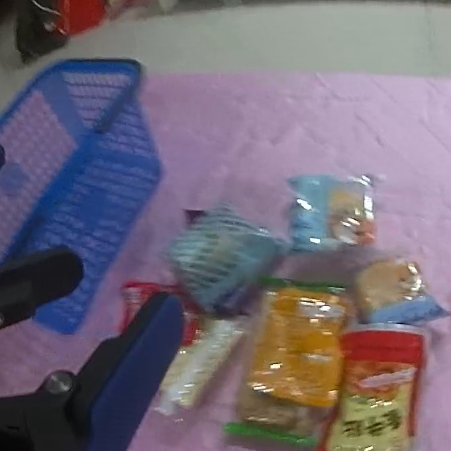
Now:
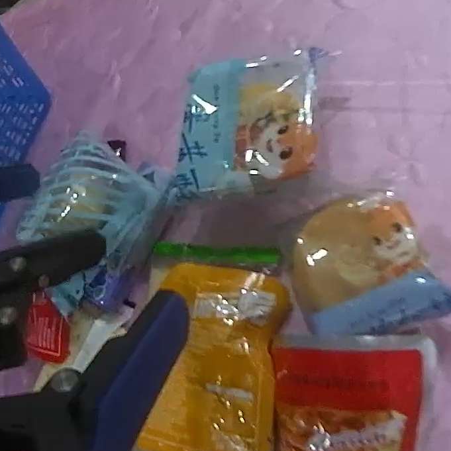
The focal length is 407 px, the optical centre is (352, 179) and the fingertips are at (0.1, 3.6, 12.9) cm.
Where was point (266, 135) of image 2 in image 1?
[346, 221]
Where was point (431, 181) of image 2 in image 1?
[431, 255]
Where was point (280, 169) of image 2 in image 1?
[354, 240]
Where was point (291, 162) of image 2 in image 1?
[361, 237]
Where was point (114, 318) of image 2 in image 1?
[231, 319]
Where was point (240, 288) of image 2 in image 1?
[324, 302]
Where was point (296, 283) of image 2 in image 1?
[356, 300]
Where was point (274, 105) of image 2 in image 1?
[351, 206]
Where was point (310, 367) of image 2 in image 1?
[365, 341]
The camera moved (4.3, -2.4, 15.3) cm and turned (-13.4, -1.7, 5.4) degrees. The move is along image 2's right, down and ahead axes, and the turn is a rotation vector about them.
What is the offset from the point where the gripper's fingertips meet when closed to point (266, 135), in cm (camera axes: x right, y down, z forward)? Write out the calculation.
Same point in image 1: (346, 221)
Lens distortion: small
Corrected for the turn = (346, 221) rotated by (13.4, 1.7, -5.4) degrees = (358, 125)
Shift in x = 358 - 266 = 92 px
Pixels from centre = 358 - 352 = 6 px
Depth = (focal length × move right - pixels from centre × move ahead) / shift = (407 × 4.3 - 6 × 15.3) / 92 = (1750.1 - 91.8) / 92 = 1658.3 / 92 = 18.0 cm
Right of the camera = (x - centre x) × depth / focal length = (266 - 352) × 18.0 / 407 = -3.8 cm
Down from the camera = (y - centre y) × depth / focal length = (135 - 179) × 18.0 / 407 = -1.9 cm
From the fingertips = (right, down, depth) - fingertips = (-3.8, -1.9, 18.0) - (0.1, 3.6, 12.9) = (-3.9, -5.5, 5.1) cm
Between the fingers? no
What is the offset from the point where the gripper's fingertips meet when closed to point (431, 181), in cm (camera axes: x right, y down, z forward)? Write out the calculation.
Same point in image 1: (431, 255)
Lens distortion: too large to triangulate
Depth by eye ≈ 19.3 cm
Right of the camera = (x - centre x) × depth / focal length = (431 - 352) × 19.3 / 407 = 3.7 cm
Down from the camera = (y - centre y) × depth / focal length = (181 - 179) × 19.3 / 407 = 0.1 cm
From the fingertips = (right, down, depth) - fingertips = (3.7, 0.1, 19.3) - (0.1, 3.6, 12.9) = (3.6, -3.5, 6.4) cm
Between the fingers? no
